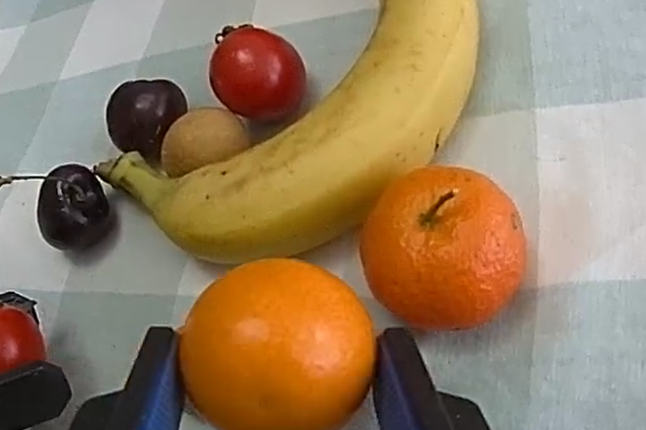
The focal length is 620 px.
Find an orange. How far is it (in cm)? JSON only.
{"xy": [276, 342], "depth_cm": 10.3}
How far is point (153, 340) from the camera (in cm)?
11.2
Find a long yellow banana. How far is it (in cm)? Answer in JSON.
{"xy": [311, 182], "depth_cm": 15.6}
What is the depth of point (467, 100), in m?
0.18
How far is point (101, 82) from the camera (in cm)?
26.8
